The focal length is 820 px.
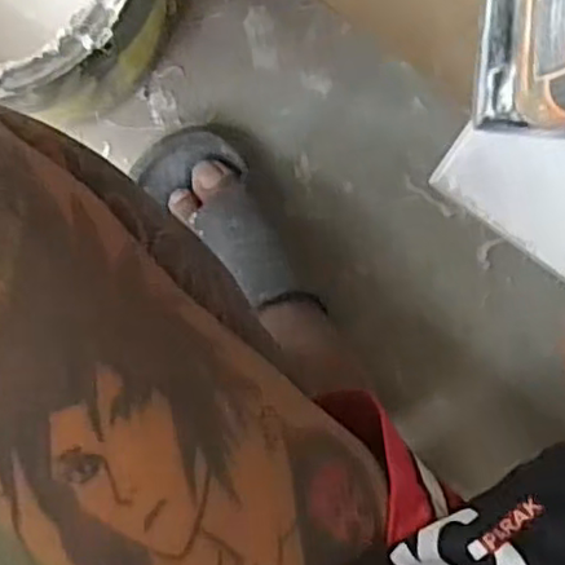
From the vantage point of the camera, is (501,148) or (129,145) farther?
(129,145)

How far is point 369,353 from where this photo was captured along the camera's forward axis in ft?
2.020

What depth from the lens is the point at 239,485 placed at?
0.259m

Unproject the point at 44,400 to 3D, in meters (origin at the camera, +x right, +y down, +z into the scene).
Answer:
(-0.063, 0.031, 0.218)

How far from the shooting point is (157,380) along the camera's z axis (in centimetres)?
24.3

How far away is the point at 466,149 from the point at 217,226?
181 millimetres

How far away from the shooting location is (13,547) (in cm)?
21.4

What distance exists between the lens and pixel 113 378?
232 millimetres

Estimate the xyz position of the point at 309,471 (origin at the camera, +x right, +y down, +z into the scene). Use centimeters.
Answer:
(0.9, 6.5, 28.5)

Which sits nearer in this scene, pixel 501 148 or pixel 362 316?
pixel 501 148

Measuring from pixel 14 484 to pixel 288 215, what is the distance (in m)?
0.401

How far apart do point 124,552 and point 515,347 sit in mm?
438

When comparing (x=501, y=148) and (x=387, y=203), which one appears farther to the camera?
(x=387, y=203)

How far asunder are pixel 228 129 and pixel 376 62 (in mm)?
118

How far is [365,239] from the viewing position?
1.988 ft

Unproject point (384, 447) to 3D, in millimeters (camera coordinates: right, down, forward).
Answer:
(42, 68, 339)

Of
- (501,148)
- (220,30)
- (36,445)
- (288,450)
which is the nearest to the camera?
(36,445)

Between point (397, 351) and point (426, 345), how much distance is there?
0.071 feet

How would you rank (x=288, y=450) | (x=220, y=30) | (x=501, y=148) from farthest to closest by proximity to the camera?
(x=220, y=30) > (x=501, y=148) > (x=288, y=450)

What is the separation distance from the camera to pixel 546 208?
17.01 inches

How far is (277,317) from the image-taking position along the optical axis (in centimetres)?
51.0

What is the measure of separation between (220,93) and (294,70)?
5.6 centimetres

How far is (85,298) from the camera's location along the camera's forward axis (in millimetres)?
229
